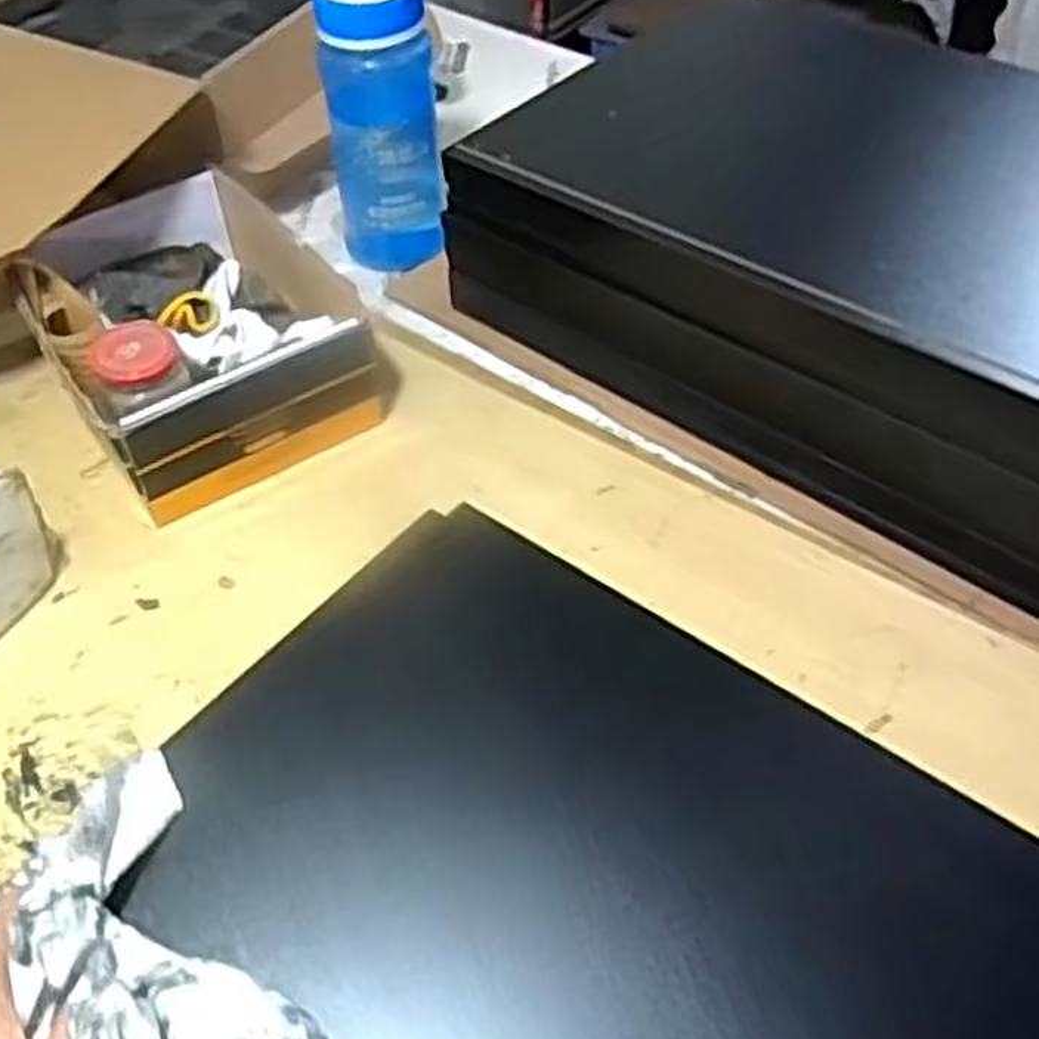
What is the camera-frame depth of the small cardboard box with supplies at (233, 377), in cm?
90.8
